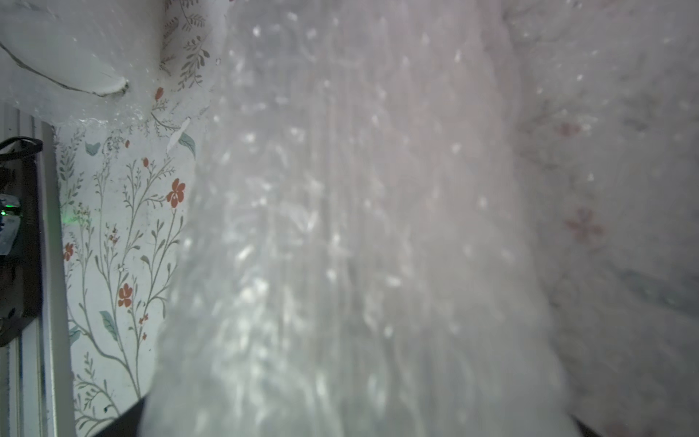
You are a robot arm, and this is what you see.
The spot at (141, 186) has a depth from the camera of 19.8 cm.
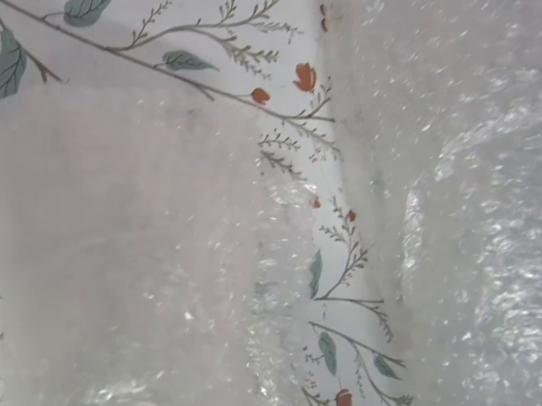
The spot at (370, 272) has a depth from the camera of 28.9 cm.
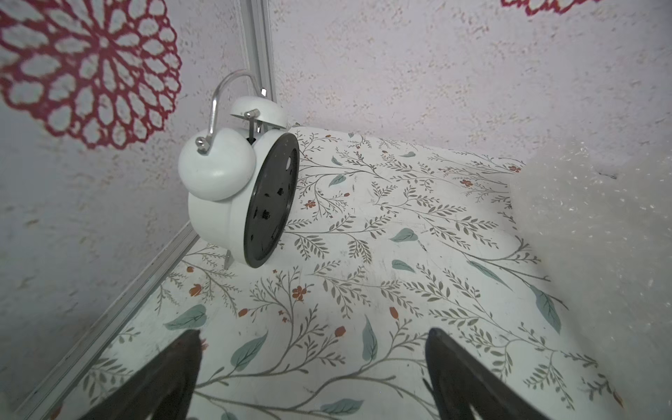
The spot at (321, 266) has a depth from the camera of 23.0 cm.
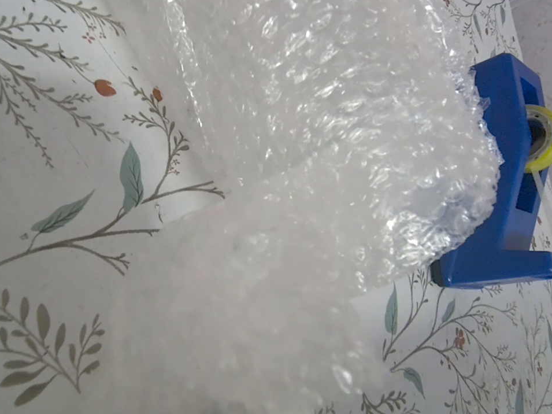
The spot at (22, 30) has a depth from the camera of 13.3 cm.
